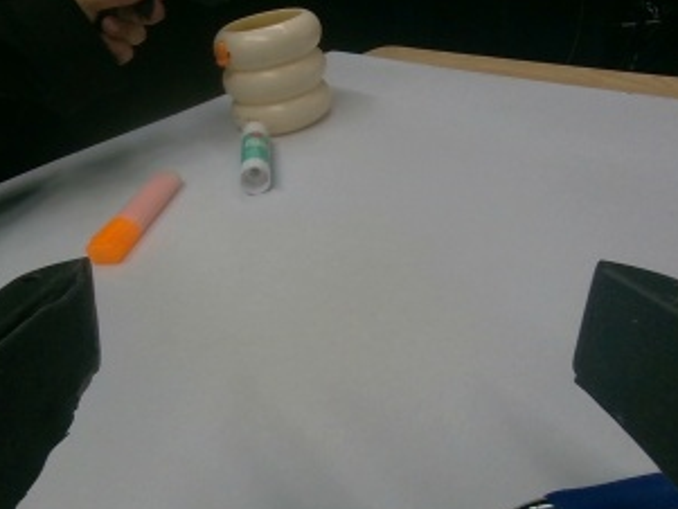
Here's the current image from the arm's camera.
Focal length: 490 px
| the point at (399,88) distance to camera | 52.3 cm. |
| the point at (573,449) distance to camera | 18.8 cm. |
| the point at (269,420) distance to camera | 21.4 cm. |
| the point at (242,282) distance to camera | 29.5 cm. |
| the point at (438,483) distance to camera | 18.3 cm. |
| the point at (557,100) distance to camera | 43.7 cm. |
